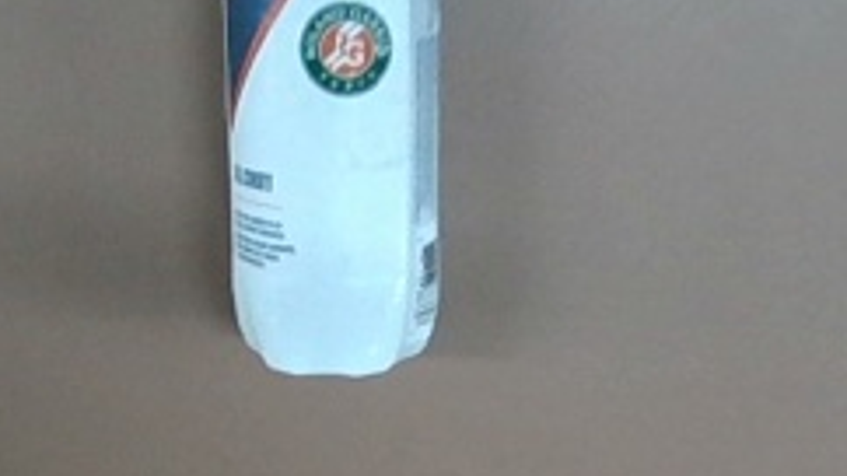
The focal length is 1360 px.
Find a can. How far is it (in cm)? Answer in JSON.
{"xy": [334, 47], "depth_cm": 43.5}
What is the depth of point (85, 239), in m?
0.53
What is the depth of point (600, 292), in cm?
53.6
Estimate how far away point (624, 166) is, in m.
0.52
